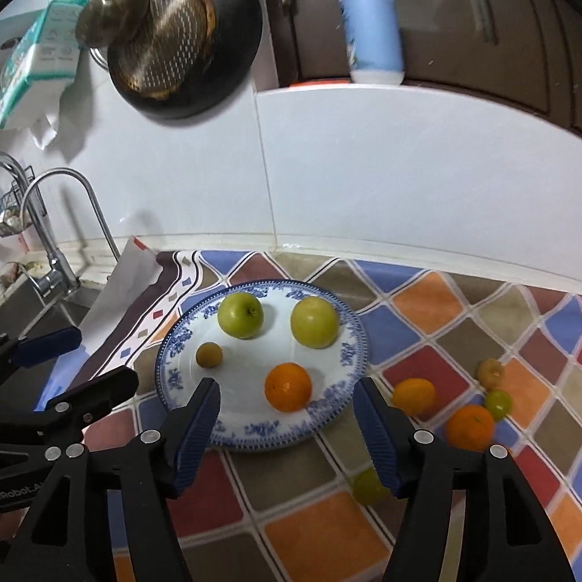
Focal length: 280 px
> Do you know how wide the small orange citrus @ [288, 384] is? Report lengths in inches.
1.5
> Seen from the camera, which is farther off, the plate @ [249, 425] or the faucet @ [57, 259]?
faucet
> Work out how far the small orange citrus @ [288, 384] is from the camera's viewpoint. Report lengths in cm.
21.1
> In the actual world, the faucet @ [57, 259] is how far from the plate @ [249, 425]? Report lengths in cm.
56.2
